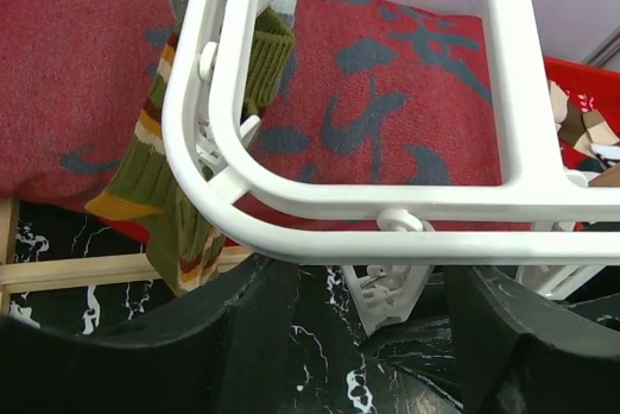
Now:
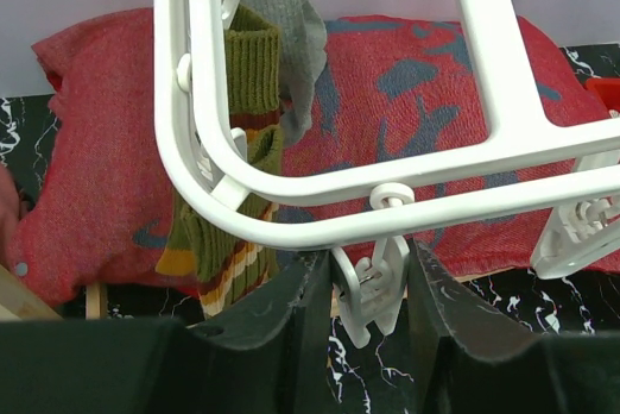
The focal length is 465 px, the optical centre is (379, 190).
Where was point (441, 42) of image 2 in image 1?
[404, 28]
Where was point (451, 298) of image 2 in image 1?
on the gripper
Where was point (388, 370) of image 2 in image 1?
[295, 328]
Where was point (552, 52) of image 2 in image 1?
hidden
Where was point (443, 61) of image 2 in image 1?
[403, 48]
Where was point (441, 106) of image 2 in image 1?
[392, 91]
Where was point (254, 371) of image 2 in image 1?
on the gripper
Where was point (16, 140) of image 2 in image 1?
out of view
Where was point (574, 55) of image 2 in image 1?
hidden
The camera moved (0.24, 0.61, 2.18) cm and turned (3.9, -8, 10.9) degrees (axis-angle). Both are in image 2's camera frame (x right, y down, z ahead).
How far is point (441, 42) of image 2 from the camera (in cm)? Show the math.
Match in image 1: (404, 28)
Lens distortion: small
With the camera's turn undone = (404, 28) rotated by (-3.9, 8, -10.9) degrees = (440, 53)
Shift in y = 53 − 42 = 11 px
Pixels from centre = 53 − 190 = -137 px
Depth = (focal length × move down − pixels from centre × move ahead) / shift = (465 × 0.61 − (-137) × 2.18) / 11 = (283.65 − (-298.66)) / 11 = 582.31 / 11 = 52.9 cm
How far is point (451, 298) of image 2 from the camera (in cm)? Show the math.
Match in image 1: it moves with the camera, so can't triangulate
Estimated depth ≈ 9.4 cm
